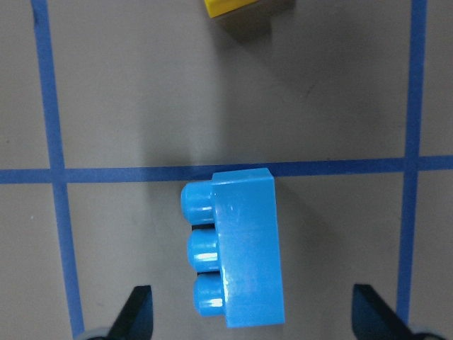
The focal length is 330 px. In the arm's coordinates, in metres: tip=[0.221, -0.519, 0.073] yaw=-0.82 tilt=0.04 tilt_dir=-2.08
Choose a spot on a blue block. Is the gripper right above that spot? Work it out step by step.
Blue block: at (236, 254)
Where the gripper would land: (249, 259)
Offset right in the picture ~ -0.007 m
Offset up in the picture ~ 0.003 m
Picture right, in the arm's axes = (cos(yaw), sin(yaw)) = (cos(-0.82), sin(-0.82)) = (0.682, -0.731)
Picture up, in the arm's axes = (-sin(yaw), cos(yaw)) = (0.731, 0.682)
Move = offset right * picture right + offset up * picture up = -0.007 * (0.682, -0.731) + 0.003 * (0.731, 0.682) = (-0.003, 0.007) m
Goal = tip + move = (0.221, -0.519) + (-0.003, 0.007) = (0.218, -0.512) m
Distance to move = sqrt((-0.003)**2 + 0.007**2) = 0.008 m
Lined up (within 0.02 m)? 0.008 < 0.02, so yes
